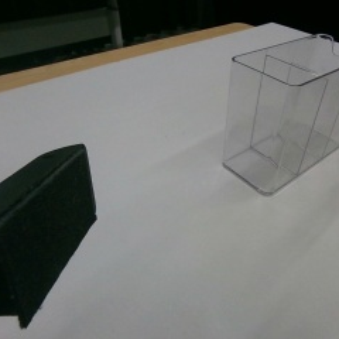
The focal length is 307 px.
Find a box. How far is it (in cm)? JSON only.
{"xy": [291, 112], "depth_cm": 21.4}
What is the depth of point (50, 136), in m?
0.312
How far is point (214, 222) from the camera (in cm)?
23.7
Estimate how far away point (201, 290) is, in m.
0.192
